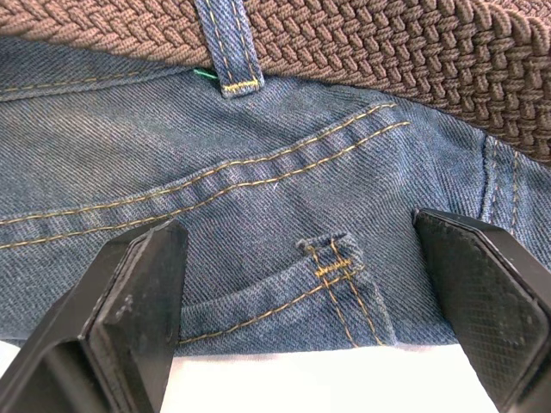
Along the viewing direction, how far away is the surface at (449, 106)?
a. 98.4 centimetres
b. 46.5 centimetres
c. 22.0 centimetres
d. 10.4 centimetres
d. 10.4 centimetres
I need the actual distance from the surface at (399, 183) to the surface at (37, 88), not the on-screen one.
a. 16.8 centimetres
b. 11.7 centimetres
b. 11.7 centimetres
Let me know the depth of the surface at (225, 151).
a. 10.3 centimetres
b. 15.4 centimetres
a. 10.3 centimetres
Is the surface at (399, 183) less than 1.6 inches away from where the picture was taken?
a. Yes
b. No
b. No
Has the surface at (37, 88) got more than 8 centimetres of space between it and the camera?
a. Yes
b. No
a. Yes
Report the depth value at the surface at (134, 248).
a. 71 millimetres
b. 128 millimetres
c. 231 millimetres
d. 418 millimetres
a. 71 millimetres
